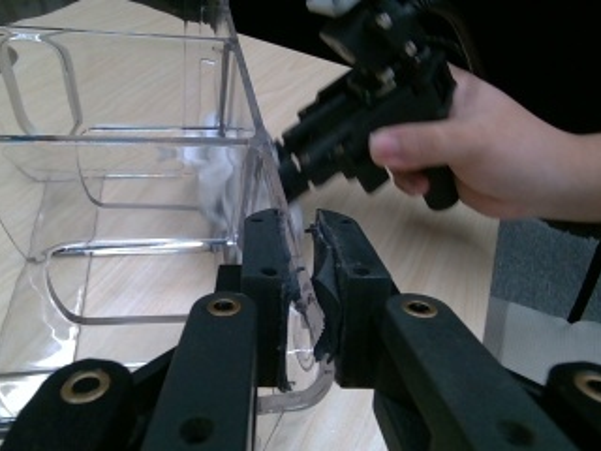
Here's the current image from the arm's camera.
Between point 333,376 and point 74,265, the lens is nearest to point 333,376.
Point 406,260 is at a depth of 298 millimeters.
The camera sees point 134,312 at a depth of 233 millimeters.
